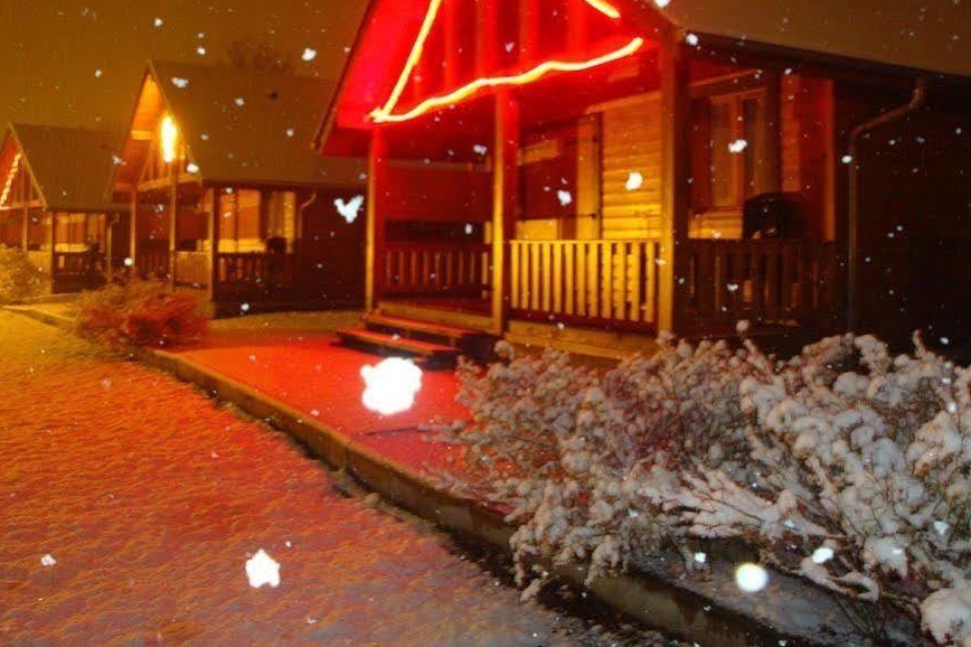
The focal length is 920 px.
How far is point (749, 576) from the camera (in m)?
4.09
